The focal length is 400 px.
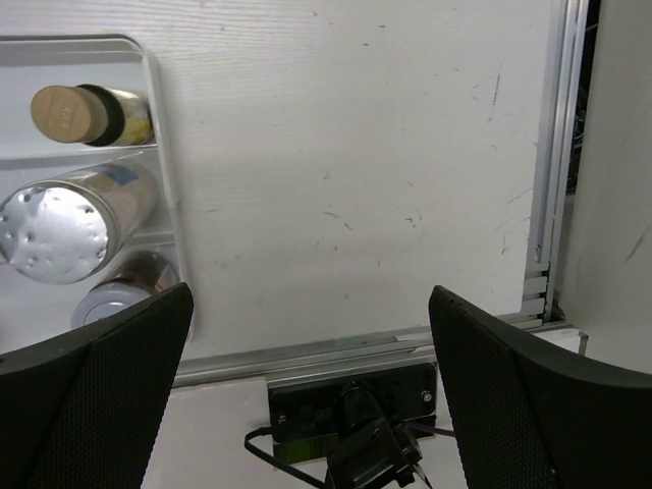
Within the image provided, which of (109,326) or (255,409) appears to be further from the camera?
(255,409)

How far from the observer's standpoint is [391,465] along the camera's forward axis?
32.3 cm

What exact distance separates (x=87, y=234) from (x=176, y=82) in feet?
0.61

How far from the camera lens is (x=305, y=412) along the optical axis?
0.46 meters

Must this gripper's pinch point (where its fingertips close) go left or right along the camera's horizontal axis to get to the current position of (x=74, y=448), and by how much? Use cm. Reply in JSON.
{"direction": "left", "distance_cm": 4.5}

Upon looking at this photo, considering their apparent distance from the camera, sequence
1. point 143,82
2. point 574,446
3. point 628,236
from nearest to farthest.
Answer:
point 574,446 < point 143,82 < point 628,236

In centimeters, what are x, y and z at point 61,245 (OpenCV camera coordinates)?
(-14.4, -0.3, 21.5)

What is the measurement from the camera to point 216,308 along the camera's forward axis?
40.7 cm

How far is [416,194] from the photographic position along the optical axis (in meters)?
0.41

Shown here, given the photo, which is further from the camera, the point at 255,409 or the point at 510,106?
the point at 255,409

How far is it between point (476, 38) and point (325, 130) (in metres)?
0.17

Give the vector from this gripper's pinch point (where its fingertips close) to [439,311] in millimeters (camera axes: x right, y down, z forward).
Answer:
(45, 4, -13)

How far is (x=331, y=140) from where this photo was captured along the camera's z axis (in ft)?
1.25

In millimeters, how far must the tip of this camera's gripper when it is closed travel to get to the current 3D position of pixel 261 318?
283

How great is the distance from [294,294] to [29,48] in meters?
0.31

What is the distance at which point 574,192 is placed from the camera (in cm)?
49.6

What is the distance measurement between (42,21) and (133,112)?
0.13 m

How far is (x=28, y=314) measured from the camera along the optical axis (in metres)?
0.37

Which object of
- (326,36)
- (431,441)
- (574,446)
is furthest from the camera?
(431,441)

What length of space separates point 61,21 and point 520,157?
1.442 ft

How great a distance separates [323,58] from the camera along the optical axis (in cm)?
35.9

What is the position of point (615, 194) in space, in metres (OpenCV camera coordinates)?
(0.327, -0.064, 0.445)

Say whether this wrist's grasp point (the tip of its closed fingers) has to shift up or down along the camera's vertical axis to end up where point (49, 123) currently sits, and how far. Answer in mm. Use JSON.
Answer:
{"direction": "up", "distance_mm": 80}

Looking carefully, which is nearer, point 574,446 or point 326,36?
point 574,446

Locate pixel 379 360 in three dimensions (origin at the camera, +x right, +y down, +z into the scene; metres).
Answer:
(0.062, 0.129, 0.469)

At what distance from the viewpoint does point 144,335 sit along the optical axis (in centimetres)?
11.2

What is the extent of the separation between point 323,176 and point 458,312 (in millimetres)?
289
